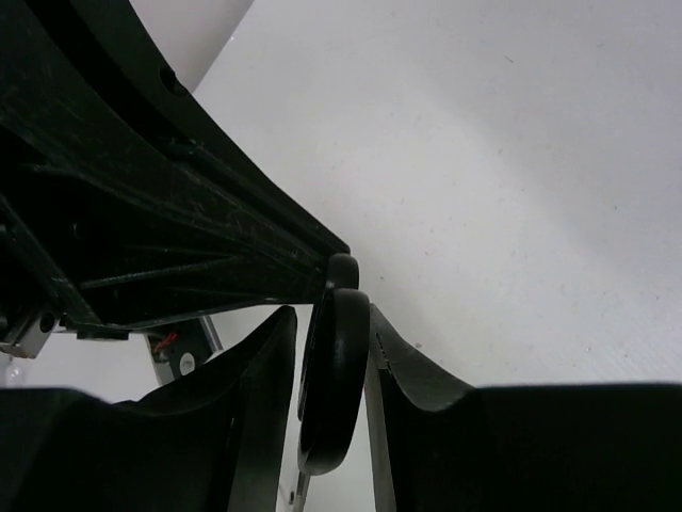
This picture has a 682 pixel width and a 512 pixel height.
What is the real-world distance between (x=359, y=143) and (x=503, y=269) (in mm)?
198

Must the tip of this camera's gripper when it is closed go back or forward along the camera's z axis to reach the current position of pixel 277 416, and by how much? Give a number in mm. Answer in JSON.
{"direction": "back", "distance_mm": 40}

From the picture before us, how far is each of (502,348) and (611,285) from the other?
8.5 centimetres

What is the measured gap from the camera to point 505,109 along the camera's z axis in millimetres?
345

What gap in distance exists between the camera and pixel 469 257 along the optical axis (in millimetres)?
342

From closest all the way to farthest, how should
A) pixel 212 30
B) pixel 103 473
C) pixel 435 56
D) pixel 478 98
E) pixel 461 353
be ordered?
pixel 103 473, pixel 461 353, pixel 478 98, pixel 435 56, pixel 212 30

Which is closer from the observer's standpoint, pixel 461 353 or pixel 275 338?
pixel 275 338

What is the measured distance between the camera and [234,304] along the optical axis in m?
0.142

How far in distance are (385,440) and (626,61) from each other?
0.346m

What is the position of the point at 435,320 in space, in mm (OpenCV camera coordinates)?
(77, 51, 350)

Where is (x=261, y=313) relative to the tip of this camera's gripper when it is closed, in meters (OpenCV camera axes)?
(-0.087, 0.042, 0.328)

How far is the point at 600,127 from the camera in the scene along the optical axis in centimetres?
30.0

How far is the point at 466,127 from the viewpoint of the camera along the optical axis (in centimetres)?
36.5

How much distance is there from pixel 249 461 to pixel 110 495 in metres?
0.042

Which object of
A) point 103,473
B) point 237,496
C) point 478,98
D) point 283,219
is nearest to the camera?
point 103,473

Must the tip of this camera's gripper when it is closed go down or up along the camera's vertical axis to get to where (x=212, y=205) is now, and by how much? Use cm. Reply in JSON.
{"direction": "up", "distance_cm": 3.3}

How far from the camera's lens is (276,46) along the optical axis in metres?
0.546

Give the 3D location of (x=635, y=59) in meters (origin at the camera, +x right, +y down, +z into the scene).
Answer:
(0.207, -0.141, 0.294)

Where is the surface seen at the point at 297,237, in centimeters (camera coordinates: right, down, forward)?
(-1.5, -0.7, 13.7)

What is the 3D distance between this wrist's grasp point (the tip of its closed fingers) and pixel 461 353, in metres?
0.215

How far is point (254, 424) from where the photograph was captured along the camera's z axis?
0.082 m

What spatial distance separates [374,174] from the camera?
415mm

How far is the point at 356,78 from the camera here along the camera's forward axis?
45.2 cm

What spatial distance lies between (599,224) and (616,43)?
0.136 meters

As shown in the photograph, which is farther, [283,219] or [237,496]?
[283,219]

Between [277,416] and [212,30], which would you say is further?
[212,30]

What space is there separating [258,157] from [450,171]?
0.861 feet
